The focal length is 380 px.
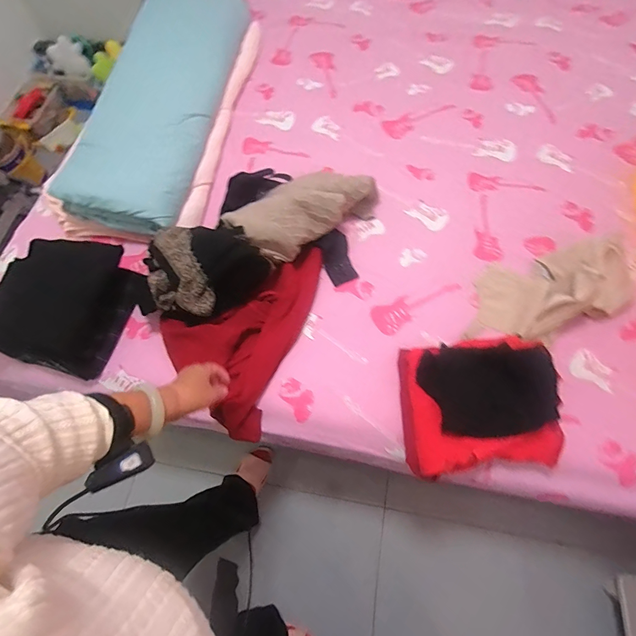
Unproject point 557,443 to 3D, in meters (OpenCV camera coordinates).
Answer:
(0.454, 0.237, 0.720)

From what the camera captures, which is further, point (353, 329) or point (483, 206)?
point (483, 206)

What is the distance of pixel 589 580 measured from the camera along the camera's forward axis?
3.561 ft

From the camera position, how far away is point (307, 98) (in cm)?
116.5

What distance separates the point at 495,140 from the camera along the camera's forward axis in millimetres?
1083

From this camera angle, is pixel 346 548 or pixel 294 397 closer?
pixel 294 397

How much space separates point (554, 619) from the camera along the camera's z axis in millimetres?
1078

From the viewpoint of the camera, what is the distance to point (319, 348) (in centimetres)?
84.9

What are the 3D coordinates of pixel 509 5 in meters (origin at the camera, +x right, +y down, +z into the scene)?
(0.659, -1.079, 1.311)

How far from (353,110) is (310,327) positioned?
0.709m

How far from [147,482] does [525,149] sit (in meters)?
1.427

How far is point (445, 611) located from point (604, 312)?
94.0cm

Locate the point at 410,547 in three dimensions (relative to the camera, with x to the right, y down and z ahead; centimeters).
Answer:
(28.0, 69.9, 115.6)

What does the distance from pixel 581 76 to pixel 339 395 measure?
4.053 feet

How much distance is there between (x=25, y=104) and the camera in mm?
1696

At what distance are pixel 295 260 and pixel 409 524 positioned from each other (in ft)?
2.906

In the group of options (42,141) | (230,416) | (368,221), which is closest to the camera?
(230,416)

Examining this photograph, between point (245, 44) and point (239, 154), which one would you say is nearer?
point (239, 154)

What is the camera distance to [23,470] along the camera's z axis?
0.936 feet

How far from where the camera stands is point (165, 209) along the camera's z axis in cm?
89.7

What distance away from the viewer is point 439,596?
44.08 inches

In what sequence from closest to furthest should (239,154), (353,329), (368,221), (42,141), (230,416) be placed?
(230,416) → (353,329) → (368,221) → (239,154) → (42,141)

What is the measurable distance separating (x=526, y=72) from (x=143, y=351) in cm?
136.4
